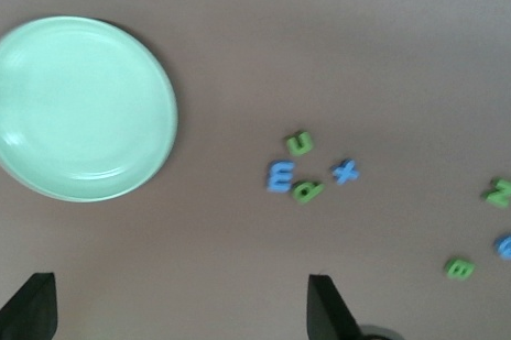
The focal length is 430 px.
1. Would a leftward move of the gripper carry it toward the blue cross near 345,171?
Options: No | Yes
No
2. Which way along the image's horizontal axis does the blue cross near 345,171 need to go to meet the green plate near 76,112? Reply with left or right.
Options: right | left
left
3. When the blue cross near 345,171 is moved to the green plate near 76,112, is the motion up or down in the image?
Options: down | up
up
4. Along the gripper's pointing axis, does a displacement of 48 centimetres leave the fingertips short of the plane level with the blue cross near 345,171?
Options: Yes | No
No
